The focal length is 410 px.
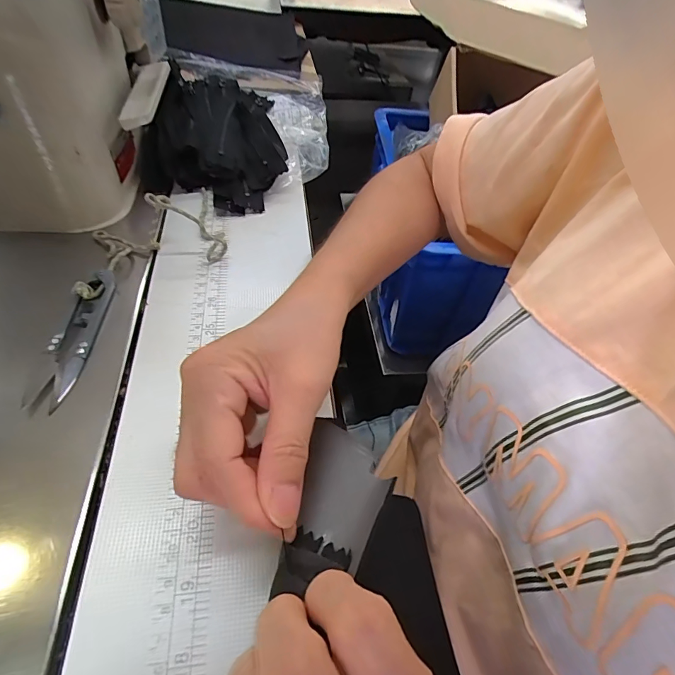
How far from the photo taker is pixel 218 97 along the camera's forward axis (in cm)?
45.9

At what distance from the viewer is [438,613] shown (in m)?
0.239

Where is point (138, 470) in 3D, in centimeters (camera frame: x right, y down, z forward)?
(-10.3, 6.8, 21.4)

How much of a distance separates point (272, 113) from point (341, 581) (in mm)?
485

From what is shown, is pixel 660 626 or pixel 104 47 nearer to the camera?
pixel 660 626

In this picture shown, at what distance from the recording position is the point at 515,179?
0.848ft

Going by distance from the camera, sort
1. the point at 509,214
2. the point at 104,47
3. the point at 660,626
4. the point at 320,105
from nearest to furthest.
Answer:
the point at 660,626
the point at 509,214
the point at 104,47
the point at 320,105

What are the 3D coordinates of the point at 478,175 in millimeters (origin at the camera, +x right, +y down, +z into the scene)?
(96, -110, 282)

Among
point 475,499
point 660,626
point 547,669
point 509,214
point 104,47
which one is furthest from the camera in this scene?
point 104,47

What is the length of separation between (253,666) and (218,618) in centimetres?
7.9

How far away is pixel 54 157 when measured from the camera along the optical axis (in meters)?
0.284

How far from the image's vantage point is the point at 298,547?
16.2cm

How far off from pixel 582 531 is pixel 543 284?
0.106m

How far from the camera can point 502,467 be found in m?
0.198

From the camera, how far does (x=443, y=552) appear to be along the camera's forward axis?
259 millimetres

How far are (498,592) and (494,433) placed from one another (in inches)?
3.50

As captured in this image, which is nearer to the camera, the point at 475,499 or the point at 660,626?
the point at 660,626

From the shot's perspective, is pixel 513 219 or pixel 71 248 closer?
pixel 513 219

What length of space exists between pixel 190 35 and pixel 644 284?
2.252 ft

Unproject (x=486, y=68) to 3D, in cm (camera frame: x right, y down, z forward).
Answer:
(21.0, -37.9, 58.6)

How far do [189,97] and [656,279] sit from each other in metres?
0.471

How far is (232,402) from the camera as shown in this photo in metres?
0.164

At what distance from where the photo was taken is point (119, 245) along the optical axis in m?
0.309
